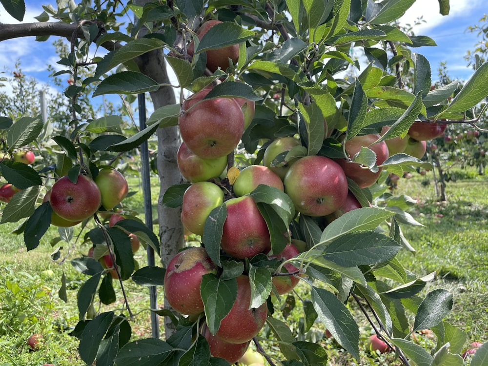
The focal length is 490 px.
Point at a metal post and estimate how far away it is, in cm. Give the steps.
Position in the image: (147, 209)
Endpoints: (141, 93), (156, 337)
Span in the image = sqrt((156 - 141)^2 + (337 - 93)^2) = 244 px
Actual span ≈ 47.3 cm
Depth = focal length * actual span / span in the image = 490 * 47.3 / 244 = 95.0 cm
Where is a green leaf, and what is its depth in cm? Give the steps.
Position in the image: (355, 222)
Endpoints: (320, 238), (392, 213)
Span in the image = sqrt((392 - 320)^2 + (238 - 213)^2) = 76 px
Actual span ≈ 8.1 cm
Depth = focal length * actual span / span in the image = 490 * 8.1 / 76 = 52.2 cm
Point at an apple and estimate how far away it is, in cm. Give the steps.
Position in the image: (211, 125)
Endpoints: (183, 103), (236, 145)
Span in the image = sqrt((236 - 183)^2 + (145 - 103)^2) = 68 px
Actual span ≈ 8.1 cm
Depth = focal length * actual span / span in the image = 490 * 8.1 / 68 = 58.4 cm
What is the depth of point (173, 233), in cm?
90.9
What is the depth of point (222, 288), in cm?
53.8
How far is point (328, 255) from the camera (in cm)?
52.5
